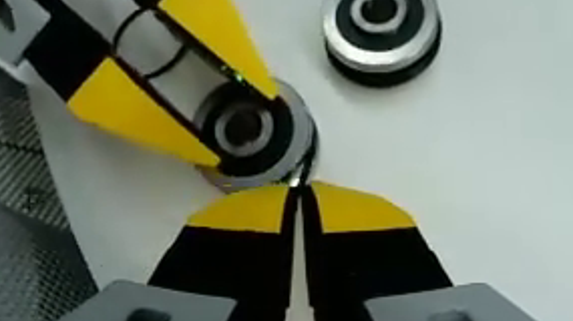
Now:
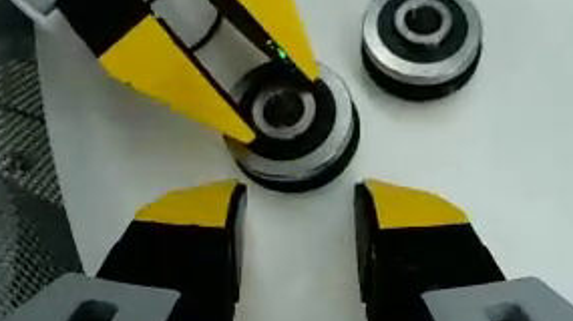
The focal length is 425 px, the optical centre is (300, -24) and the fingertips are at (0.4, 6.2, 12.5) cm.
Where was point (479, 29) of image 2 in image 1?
[436, 10]
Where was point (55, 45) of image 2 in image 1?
[35, 87]
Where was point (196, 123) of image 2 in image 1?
[164, 153]
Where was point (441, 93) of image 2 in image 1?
[405, 77]
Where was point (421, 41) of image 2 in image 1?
[378, 30]
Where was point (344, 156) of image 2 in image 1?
[306, 162]
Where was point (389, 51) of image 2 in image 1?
[348, 43]
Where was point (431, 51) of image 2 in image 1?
[389, 38]
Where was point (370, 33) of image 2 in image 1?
[330, 27]
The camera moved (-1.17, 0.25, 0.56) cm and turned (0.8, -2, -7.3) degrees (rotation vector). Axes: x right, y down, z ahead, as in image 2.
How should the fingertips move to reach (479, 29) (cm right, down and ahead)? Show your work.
Same point in image 1: (436, 10)
Lens distortion: too large to triangulate
Depth: about 13.4 cm
Right of the camera: about 6.0 cm
Down from the camera: about 1.8 cm
From the fingertips = (right, down, depth) - fingertips = (6.0, 1.8, 13.4) - (0.4, 6.2, 12.5) = (5.6, -4.4, 0.9) cm
Between the fingers? no
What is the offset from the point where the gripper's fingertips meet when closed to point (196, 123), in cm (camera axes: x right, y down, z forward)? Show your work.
Same point in image 1: (164, 153)
Lens distortion: too large to triangulate
Depth: about 14.7 cm
Right of the camera: about -3.9 cm
Down from the camera: about 5.4 cm
From the fingertips = (right, down, depth) - fingertips = (-3.9, 5.4, 14.7) - (0.4, 6.2, 12.5) = (-4.3, -0.8, 2.2) cm
Between the fingers? no
